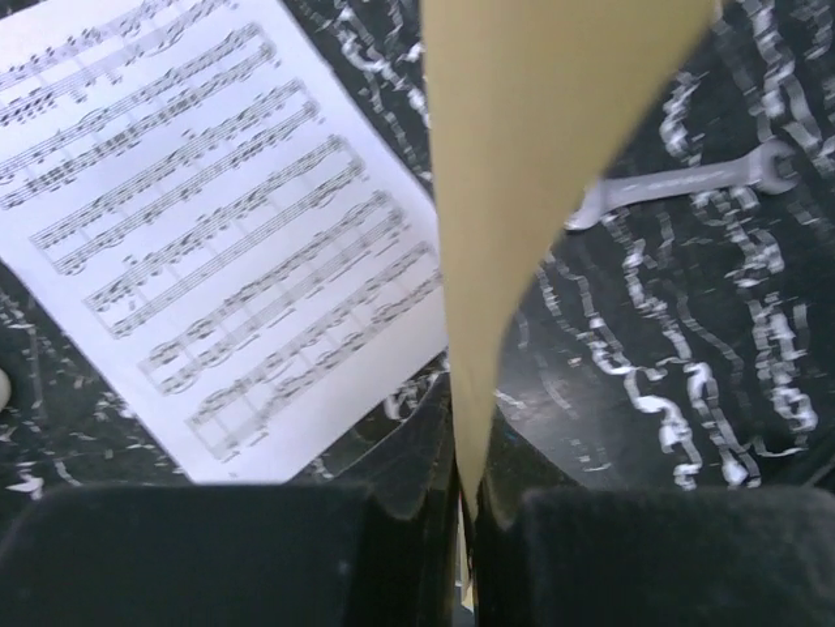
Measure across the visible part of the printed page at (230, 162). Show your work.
True span ≈ 21.3 cm
Edge pixels: (51, 314), (333, 75)
Span in pixels = sqrt((333 - 51)^2 + (314 - 75)^2) = 370 px
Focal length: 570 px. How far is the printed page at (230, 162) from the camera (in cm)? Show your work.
Depth = focal length * true span / span in pixels = 570 * 21.3 / 370 = 32.8 cm
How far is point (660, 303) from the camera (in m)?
0.412
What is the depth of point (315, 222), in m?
0.346
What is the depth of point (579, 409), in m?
0.385
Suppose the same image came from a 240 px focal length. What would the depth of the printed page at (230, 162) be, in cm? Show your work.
Depth = focal length * true span / span in pixels = 240 * 21.3 / 370 = 13.8 cm
